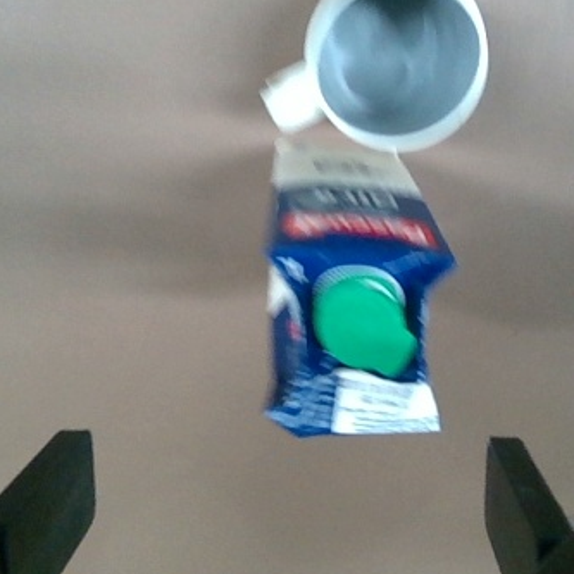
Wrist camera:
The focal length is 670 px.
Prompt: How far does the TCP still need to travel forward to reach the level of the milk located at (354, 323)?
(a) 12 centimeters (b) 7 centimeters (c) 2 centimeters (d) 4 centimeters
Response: b

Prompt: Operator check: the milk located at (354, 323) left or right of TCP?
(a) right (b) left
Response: a

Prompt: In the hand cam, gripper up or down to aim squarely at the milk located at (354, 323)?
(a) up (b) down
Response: a

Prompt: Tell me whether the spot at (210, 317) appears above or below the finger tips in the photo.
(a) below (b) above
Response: b

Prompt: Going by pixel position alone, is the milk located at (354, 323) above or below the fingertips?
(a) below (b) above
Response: b

